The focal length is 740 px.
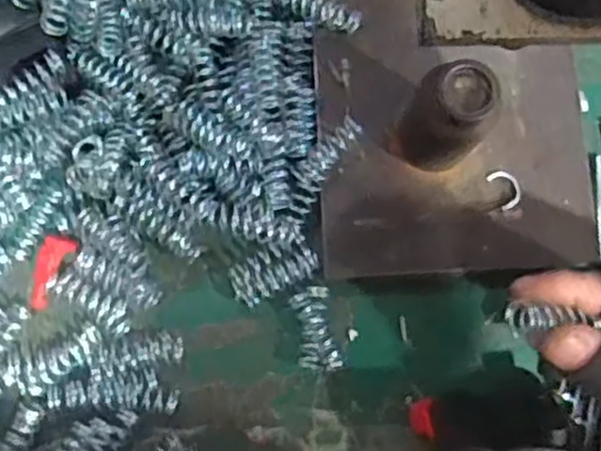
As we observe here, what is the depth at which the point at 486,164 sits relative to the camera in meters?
0.395

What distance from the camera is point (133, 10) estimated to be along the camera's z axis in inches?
15.27

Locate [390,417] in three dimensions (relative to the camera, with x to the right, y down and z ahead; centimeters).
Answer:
(4.6, 9.8, 38.1)

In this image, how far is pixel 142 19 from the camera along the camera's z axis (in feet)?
1.283

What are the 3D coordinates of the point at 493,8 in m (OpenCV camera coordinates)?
(0.051, -0.058, 0.198)

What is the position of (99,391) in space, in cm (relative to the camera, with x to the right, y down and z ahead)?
(-10.1, 8.3, 37.1)

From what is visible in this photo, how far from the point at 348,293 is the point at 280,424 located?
0.075 meters

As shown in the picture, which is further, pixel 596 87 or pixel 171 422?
pixel 596 87

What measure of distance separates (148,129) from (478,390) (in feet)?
0.716

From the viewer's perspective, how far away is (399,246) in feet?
1.272

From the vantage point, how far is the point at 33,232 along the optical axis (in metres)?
0.392

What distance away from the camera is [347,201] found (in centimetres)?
39.0

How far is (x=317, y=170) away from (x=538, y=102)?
126 millimetres

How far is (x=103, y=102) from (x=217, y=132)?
62 mm

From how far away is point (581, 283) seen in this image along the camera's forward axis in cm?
30.7

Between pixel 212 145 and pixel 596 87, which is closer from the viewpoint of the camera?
pixel 212 145

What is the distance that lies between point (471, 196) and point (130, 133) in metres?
0.182

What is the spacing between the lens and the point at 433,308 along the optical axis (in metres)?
0.395

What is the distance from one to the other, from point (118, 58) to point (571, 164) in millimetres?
247

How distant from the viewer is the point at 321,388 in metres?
0.385
